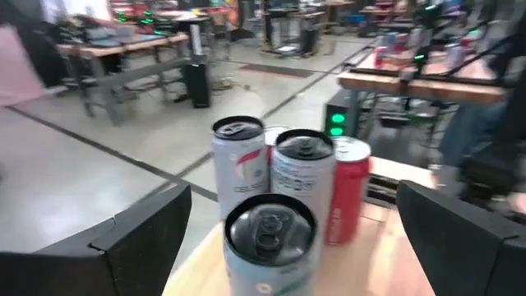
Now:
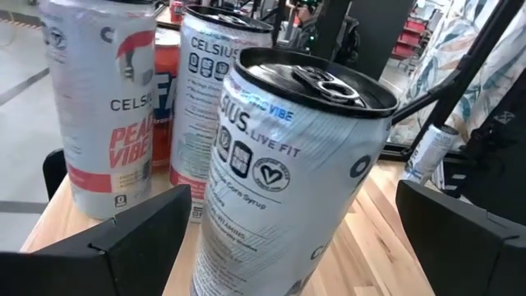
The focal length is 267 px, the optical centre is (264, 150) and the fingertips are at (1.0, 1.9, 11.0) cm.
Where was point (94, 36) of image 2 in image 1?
[226, 158]
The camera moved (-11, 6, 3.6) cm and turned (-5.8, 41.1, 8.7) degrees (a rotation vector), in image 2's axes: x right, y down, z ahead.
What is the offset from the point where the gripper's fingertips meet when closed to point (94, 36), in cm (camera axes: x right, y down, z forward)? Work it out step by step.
Same point in image 1: (226, 158)
Lens distortion: small
Corrected for the turn = (226, 158) rotated by (5.8, -41.1, -8.7) degrees = (-44, 156)
Shift in x = -44 - 94 = -138 px
Pixels from centre = -44 - 264 = -308 px
Depth = (focal length * move right - pixels from centre * move ahead) / shift = (267 * (-11) - (-308) * 3.6) / (-138) = (-2937 - (-1108.8)) / (-138) = -1828.2 / (-138) = 13.2 cm
Right of the camera = (x - centre x) * depth / focal length = (94 - 264) * 13.2 / 267 = -8.4 cm
Down from the camera = (y - centre y) * depth / focal length = (36 - 150) * 13.2 / 267 = -5.6 cm
Offset = (right, down, depth) - fingertips = (-8.4, -5.6, 13.2) - (1.0, 1.9, 11.0) = (-9.4, -7.5, 2.2) cm
Between the fingers? no
